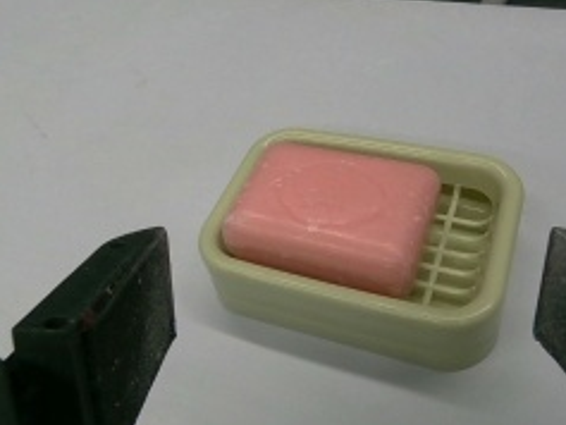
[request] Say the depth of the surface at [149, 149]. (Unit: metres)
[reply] 0.313
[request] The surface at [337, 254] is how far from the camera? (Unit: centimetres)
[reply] 18.9
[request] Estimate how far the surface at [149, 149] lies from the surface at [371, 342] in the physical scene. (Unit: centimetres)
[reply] 18.3
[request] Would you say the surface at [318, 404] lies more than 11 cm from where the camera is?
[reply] yes
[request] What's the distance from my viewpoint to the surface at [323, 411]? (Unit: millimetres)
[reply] 193
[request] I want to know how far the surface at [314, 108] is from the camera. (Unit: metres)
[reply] 0.309
